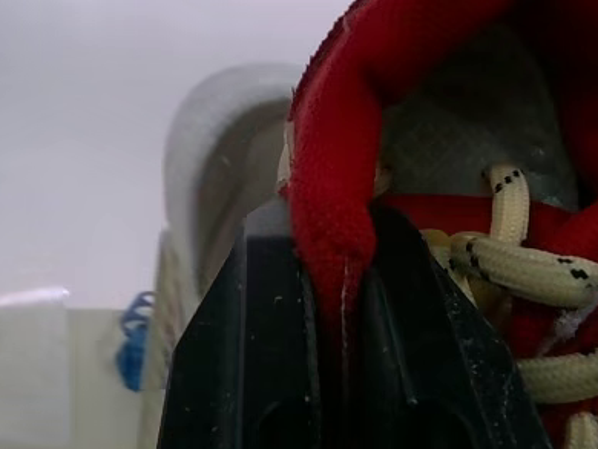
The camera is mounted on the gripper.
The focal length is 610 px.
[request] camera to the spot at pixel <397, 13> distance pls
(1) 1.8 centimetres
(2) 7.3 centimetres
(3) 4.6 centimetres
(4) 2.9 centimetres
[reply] (2)
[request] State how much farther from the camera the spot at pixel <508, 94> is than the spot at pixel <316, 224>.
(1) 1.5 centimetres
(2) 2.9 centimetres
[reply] (2)
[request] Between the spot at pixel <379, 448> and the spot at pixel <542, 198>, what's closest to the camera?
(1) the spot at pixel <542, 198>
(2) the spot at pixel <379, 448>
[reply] (2)
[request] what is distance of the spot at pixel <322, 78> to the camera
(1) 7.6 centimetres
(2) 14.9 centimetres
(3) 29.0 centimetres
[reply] (1)
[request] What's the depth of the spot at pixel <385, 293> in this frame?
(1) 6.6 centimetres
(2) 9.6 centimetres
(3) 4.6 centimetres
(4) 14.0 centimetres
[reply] (1)
